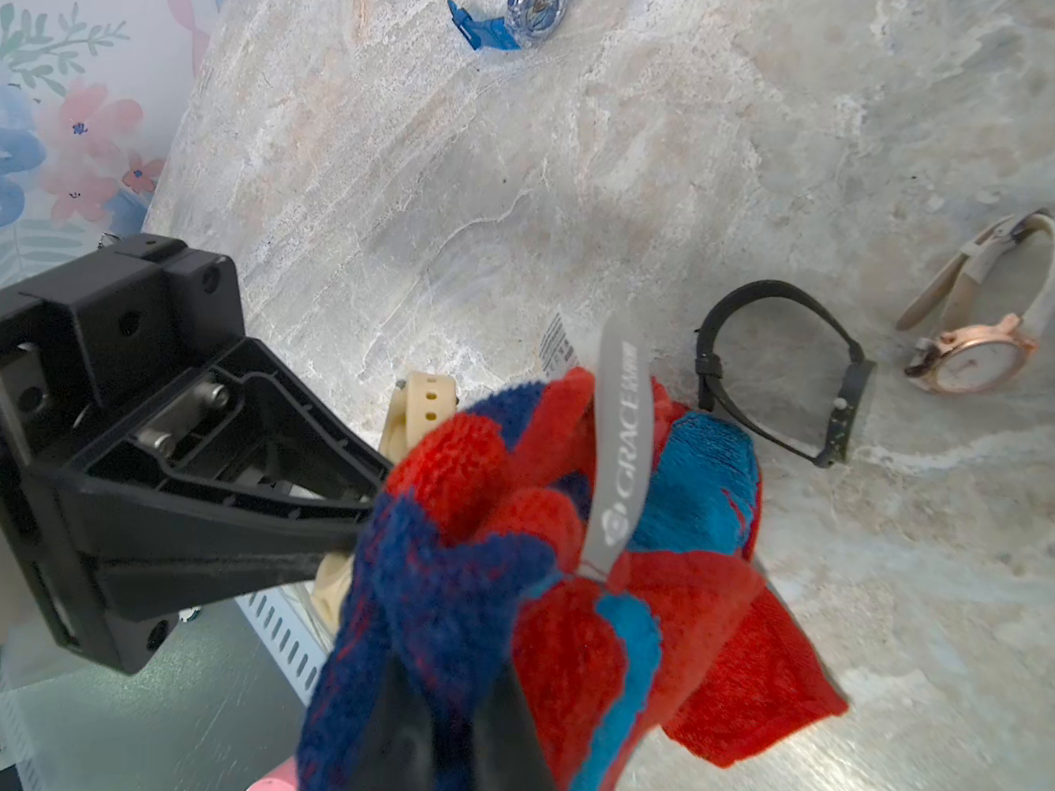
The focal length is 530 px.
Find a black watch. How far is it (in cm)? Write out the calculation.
Position in the image: (771, 287)
Edges: (702, 324), (861, 403)
Size in the image = √((861 - 702)² + (403 - 324)²) = 178 px
Real size ≈ 7.4 cm
Distance = focal length · real size / size in the image = 530 · 7.4 / 178 = 22.0 cm
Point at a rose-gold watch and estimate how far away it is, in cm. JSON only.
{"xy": [970, 360], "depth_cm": 19.9}
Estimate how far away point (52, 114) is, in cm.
52.8
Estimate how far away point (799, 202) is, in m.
0.247
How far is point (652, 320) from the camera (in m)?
0.277
